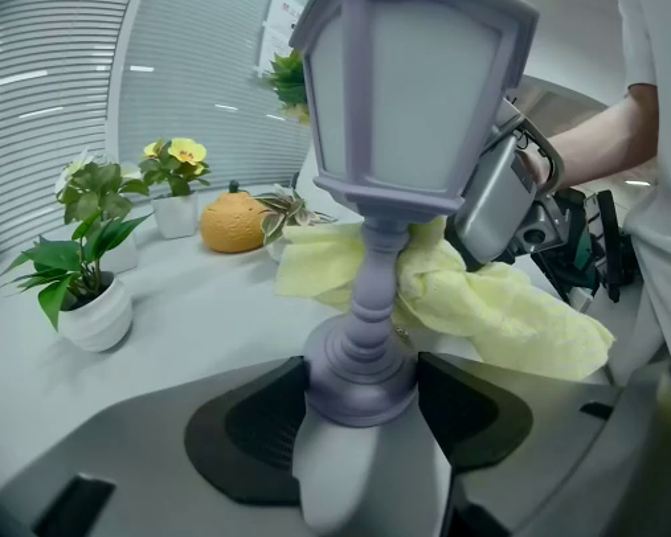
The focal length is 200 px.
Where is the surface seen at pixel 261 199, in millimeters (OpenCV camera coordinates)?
(-81, -74, 205)

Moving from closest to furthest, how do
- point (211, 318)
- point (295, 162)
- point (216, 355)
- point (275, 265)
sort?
1. point (216, 355)
2. point (211, 318)
3. point (275, 265)
4. point (295, 162)

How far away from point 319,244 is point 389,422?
0.338ft

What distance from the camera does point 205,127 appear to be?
0.585 m

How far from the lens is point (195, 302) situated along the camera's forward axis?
16.8 cm

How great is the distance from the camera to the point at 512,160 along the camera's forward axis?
0.073 m

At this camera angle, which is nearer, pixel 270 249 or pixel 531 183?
pixel 531 183

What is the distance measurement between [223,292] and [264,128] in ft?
3.032

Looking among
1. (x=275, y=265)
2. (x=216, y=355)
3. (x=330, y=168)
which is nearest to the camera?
(x=330, y=168)

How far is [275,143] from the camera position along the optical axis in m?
0.877

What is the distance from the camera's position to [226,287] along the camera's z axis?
0.627 ft

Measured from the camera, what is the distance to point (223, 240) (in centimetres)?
23.9

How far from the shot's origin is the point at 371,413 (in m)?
0.087

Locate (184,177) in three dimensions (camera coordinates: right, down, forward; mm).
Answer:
(-228, -129, 249)

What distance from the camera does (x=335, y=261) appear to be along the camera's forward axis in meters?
0.103

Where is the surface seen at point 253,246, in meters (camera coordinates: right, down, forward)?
(-0.112, -0.029, 0.264)

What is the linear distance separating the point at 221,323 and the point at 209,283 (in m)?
0.066

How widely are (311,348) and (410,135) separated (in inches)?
4.32

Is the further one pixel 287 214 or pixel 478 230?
pixel 287 214

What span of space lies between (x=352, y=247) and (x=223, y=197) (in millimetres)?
229

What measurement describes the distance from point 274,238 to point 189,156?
0.737ft

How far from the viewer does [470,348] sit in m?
0.132

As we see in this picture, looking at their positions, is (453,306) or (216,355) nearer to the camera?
(453,306)
